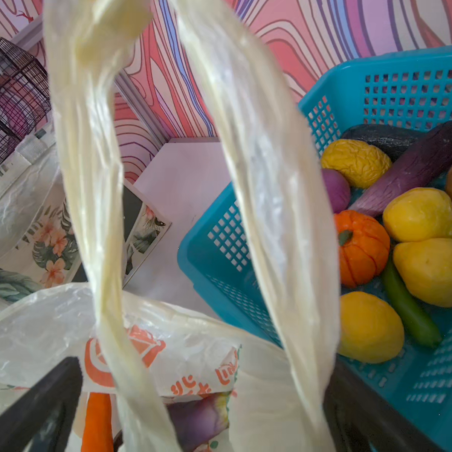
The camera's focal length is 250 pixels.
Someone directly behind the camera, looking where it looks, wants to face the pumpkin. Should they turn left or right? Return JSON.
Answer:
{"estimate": "right"}
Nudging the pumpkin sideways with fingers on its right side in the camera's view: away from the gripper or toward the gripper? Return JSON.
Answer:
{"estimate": "toward the gripper"}
